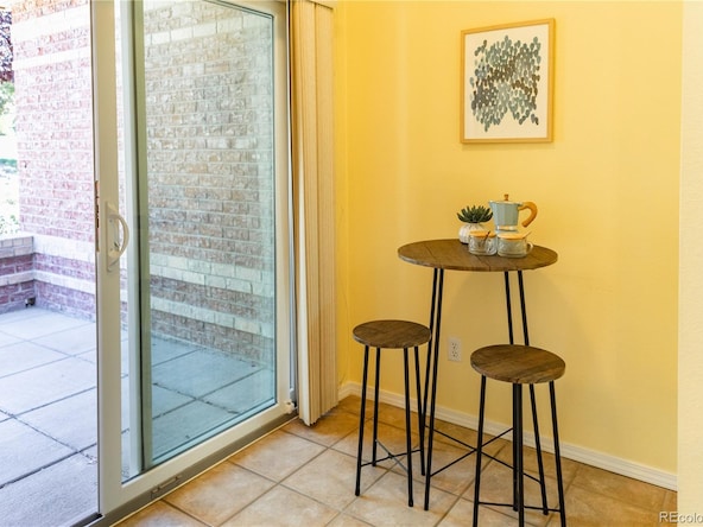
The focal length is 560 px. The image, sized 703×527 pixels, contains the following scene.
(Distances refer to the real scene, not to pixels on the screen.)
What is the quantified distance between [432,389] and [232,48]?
66.8 inches

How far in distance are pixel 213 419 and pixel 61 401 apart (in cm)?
126

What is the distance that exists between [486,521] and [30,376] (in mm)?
2960

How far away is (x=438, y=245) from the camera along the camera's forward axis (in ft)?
7.95

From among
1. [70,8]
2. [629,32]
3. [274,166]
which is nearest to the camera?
[629,32]

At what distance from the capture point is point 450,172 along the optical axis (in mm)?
2684

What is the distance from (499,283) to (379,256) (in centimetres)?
67

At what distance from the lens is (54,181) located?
433cm

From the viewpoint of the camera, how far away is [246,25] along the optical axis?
248 centimetres

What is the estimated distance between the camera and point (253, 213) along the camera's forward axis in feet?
8.53

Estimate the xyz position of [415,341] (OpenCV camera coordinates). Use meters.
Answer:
(0.25, 0.31, 2.22)

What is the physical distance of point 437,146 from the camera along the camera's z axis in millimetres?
2711

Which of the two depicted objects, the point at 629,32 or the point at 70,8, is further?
the point at 70,8

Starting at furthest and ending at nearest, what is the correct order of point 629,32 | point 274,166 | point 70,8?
point 70,8 → point 274,166 → point 629,32

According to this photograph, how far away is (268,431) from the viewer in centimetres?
275

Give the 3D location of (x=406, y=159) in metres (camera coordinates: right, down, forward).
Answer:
(0.28, -0.53, 2.82)

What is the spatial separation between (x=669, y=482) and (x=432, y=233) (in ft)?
4.80

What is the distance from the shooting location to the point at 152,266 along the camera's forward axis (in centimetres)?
218

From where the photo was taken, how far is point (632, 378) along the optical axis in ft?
7.57

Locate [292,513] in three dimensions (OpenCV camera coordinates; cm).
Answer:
(-22, 95, 212)

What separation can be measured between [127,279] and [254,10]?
1313 mm

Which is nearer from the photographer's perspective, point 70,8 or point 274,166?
point 274,166

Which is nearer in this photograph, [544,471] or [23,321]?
[544,471]
